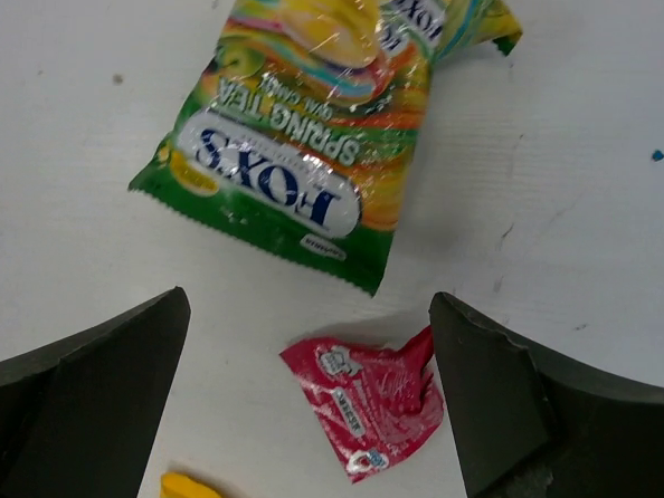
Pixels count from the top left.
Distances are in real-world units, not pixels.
(1) how far is it the point at x=121, y=425 to the point at x=484, y=118
Round it.
Solution: The Euclidean distance from the point at x=121, y=425 to the point at x=484, y=118 measures 20 cm.
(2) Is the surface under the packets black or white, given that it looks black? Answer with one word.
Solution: White
(3) Which one's further back, the point at x=484, y=118 or the red packet located at x=366, y=409?
Solution: For the point at x=484, y=118 versus the red packet located at x=366, y=409, the deeper object is the red packet located at x=366, y=409.
(4) Say how far the red packet located at x=366, y=409 is from the point at x=287, y=362. Round it.
Solution: The distance of the red packet located at x=366, y=409 from the point at x=287, y=362 is about 5 cm.
(5) is the point at x=121, y=425 more distant from the lens than the green packet located at x=304, y=125
Solution: no
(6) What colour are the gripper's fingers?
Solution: The gripper's fingers are black.
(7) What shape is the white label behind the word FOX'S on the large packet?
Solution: A rounded oval
